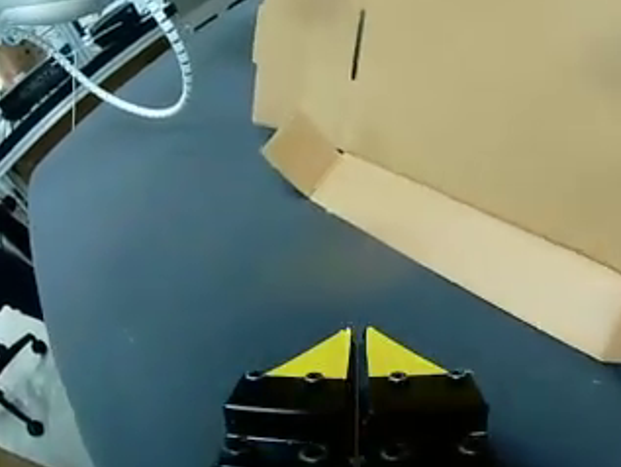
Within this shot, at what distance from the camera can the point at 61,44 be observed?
41.80 inches

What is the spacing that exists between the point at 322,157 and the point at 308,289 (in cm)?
9.1

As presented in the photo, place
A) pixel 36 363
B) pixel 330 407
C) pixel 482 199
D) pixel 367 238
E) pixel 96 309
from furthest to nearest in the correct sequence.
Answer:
pixel 36 363 → pixel 96 309 → pixel 367 238 → pixel 482 199 → pixel 330 407

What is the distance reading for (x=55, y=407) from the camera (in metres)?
1.251

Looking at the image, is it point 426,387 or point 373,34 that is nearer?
point 426,387

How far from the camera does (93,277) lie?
0.960 feet

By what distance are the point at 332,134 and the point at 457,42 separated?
104 millimetres

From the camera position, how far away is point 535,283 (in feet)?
0.525

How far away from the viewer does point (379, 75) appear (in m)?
0.225

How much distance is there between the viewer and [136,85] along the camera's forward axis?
1.858 feet

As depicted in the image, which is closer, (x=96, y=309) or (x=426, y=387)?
(x=426, y=387)

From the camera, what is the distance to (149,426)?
0.626 ft

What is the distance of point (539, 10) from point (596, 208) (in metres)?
0.094

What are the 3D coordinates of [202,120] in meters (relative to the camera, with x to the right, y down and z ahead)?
(-0.107, -0.107, 0.383)

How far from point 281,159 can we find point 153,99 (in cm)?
32.8

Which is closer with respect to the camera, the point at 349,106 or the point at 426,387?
the point at 426,387

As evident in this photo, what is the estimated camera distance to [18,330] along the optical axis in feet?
5.254

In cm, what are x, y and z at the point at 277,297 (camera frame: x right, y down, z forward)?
(-1.8, 3.3, 21.5)

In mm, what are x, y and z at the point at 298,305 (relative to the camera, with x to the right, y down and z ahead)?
(-6, 36, 206)

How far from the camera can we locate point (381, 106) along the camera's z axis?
230mm

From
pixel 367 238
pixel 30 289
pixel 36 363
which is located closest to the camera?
pixel 367 238

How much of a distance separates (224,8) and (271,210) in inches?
72.61

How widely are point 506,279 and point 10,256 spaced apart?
141.6cm
